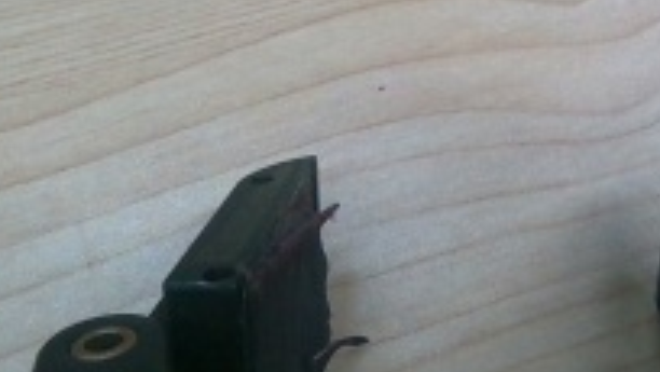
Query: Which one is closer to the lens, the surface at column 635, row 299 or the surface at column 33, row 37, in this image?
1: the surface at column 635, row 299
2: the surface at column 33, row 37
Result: 1
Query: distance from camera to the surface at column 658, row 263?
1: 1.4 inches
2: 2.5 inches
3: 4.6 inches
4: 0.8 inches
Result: 3
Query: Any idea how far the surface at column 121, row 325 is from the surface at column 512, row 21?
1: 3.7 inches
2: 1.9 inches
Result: 1
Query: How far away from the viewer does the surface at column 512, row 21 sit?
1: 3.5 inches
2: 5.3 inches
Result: 2
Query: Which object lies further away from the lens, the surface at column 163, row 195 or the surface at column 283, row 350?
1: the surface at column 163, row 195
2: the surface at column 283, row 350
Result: 1
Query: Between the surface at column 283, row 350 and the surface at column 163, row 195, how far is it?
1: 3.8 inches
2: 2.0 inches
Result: 2
